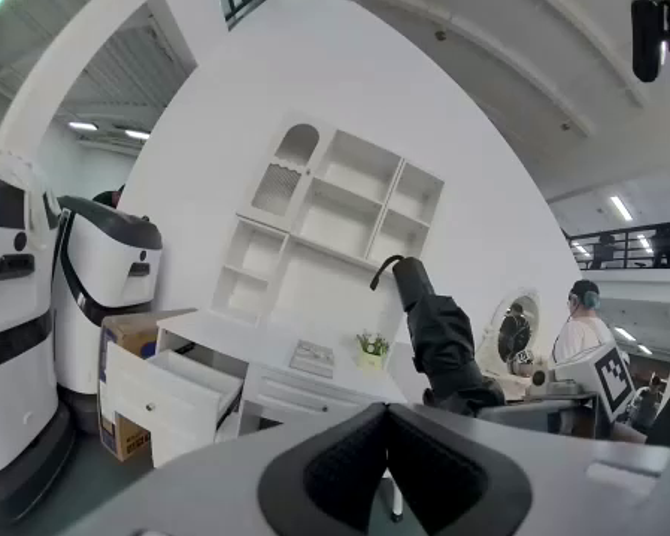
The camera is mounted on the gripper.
camera to the drawer at pixel x=185, y=382 longer than camera to pixel x=372, y=224? no
Which is closer to the camera if you compare pixel x=206, y=193 and pixel x=229, y=260? Between pixel x=206, y=193 and pixel x=229, y=260, the one closer to the camera is pixel x=229, y=260.
Taking depth into account, what's the distance between pixel x=206, y=193 and the drawer at pixel x=185, y=382, in m? In the real scene, pixel x=206, y=193 and the drawer at pixel x=185, y=382 are separated by 1.29 m, point to point.
